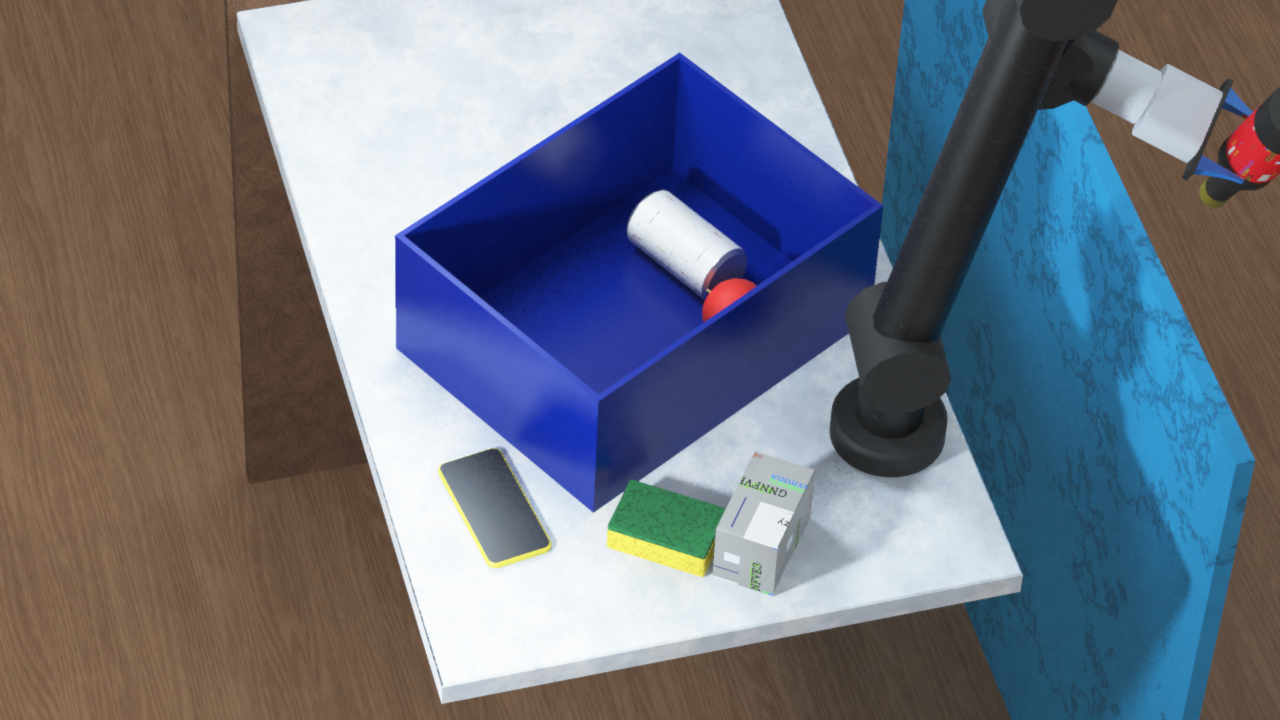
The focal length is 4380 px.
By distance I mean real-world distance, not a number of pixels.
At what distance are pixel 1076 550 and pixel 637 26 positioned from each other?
0.76m

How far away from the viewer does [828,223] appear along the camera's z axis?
4557 mm

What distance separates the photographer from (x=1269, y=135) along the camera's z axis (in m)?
4.15

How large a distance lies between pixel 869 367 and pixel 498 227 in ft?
1.48

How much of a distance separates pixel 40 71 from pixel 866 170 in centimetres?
112.9

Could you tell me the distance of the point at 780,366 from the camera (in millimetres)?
4517

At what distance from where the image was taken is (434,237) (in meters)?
4.47

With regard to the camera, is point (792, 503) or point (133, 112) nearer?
point (792, 503)

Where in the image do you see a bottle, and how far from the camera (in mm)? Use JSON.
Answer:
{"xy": [1248, 154], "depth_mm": 4201}

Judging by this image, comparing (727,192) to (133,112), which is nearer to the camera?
(727,192)

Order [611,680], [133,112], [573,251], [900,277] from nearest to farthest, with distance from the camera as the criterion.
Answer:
1. [900,277]
2. [573,251]
3. [611,680]
4. [133,112]

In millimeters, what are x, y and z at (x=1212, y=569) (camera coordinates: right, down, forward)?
(581, 213, 4446)

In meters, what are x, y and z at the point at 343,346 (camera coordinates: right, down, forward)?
(-0.308, -0.014, 4.547)

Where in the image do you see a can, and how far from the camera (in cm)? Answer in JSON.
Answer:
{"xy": [684, 243], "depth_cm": 457.6}

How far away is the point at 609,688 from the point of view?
17.327 feet

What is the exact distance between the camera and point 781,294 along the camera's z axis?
14.526ft

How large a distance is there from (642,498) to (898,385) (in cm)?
27.9

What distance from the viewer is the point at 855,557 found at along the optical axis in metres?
4.38

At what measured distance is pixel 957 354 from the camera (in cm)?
522.3
